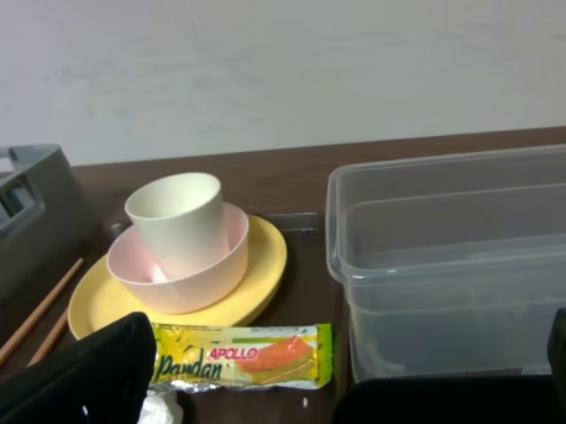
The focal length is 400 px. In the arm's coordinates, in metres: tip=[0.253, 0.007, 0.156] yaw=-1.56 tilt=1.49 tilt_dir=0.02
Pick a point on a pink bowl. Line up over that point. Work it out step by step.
Pink bowl: at (205, 275)
Spot straight below the gripper: below the image
Offset right in the image ≈ -0.122 m
Offset up in the image ≈ 0.174 m
Image right, in the arm's axes = (cos(yaw), sin(yaw)) = (cos(-1.56), sin(-1.56)) = (0.011, -1.000)
Image up, in the arm's axes = (-sin(yaw), cos(yaw)) = (1.000, 0.011)
Move = offset right * image right + offset up * image up = -0.122 * (0.011, -1.000) + 0.174 * (1.000, 0.011) = (0.173, 0.124) m
New position = tip + move = (0.253, 0.007) + (0.173, 0.124) = (0.426, 0.131) m
Distance to move = sqrt(0.173^2 + 0.124^2) = 0.213 m
Lined up before moving (within 0.02 m)? 0.213 >= 0.02, so no
